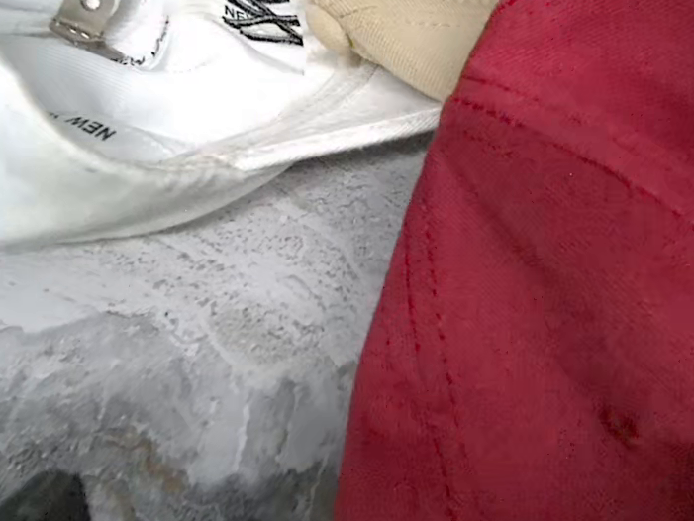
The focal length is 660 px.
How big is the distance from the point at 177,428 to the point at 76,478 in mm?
78

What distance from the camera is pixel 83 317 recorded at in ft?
0.69

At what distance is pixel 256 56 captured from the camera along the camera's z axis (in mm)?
247

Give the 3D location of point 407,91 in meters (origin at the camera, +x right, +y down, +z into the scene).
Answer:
(0.021, -0.056, 0.224)

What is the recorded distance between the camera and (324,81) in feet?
0.78

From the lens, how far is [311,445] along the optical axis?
6.81 inches

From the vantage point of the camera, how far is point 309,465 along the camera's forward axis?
0.17 metres

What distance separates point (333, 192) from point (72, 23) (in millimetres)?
109

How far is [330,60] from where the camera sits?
0.24 m

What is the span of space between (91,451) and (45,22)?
13.3 centimetres

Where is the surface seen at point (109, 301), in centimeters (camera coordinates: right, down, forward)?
(-7.0, 0.9, 21.1)

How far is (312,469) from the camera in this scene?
0.17 meters

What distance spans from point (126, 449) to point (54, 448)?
20 millimetres

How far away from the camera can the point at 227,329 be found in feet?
0.65

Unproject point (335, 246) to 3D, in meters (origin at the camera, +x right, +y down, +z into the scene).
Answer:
(-0.003, -0.005, 0.202)

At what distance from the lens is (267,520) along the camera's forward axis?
0.17m
